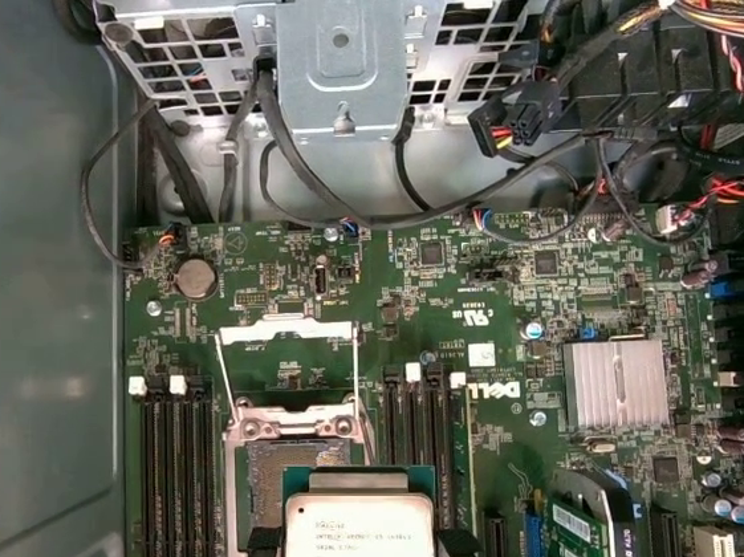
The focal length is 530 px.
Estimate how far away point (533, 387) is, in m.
0.265
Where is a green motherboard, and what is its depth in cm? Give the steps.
Location: (459, 358)
Opposite edges: (126, 423), (712, 423)
Size in pixels = 712 − 126 = 586 px
Actual size ≈ 29.6 cm
Depth = focal length × actual size ÷ size in pixels = 530 × 29.6 ÷ 586 = 26.8 cm
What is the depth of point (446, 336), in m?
0.269
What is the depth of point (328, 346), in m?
0.271
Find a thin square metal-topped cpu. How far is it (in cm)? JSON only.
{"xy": [360, 551], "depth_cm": 14.5}
